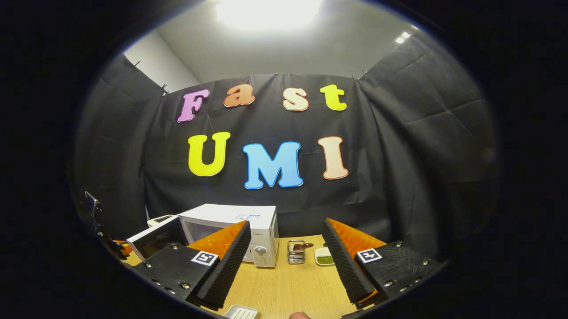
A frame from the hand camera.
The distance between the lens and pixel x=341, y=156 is 33.9 in.
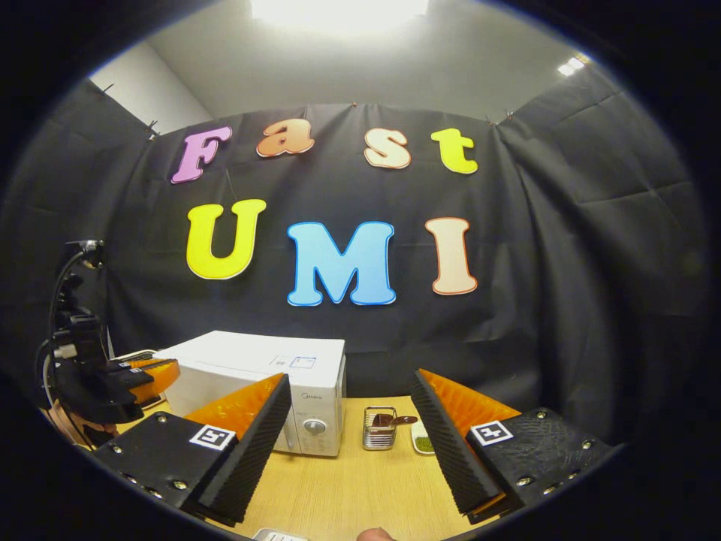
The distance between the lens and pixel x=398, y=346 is 29.3 in.
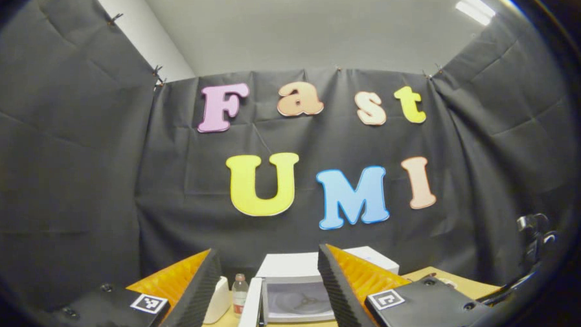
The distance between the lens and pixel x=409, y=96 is 45.9 in.
